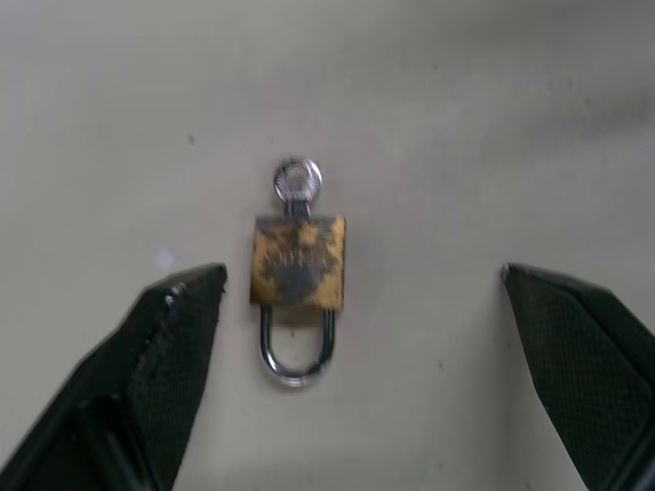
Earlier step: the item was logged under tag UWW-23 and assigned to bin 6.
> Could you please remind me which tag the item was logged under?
The item was logged under tag UWW-23.
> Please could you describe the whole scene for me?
A worn, brass-coloured padlock with a key in it lies on a plain, pale grey surface marked with a few small dark specks. Two dark gripper fingers reach in from the lower left and the right, and the picture is slightly blurry.
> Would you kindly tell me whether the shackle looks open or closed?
The shackle looks closed, with both ends going into the body.
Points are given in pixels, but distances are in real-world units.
> Checking: how far is pixel (514, 99) from pixel (323, 251)?
6.3 cm.
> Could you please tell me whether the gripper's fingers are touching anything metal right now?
No, the gripper's fingers are not touching anything metal.
> So how far away from us is the padlock at pixel (299, 264) in this picture?
9.7 cm.
> Looking at this photo, is pixel (185, 443) farther from the camera than pixel (307, 320)?
No.
> The padlock at pixel (299, 264) and pixel (319, 110): distance?
4.3 cm.
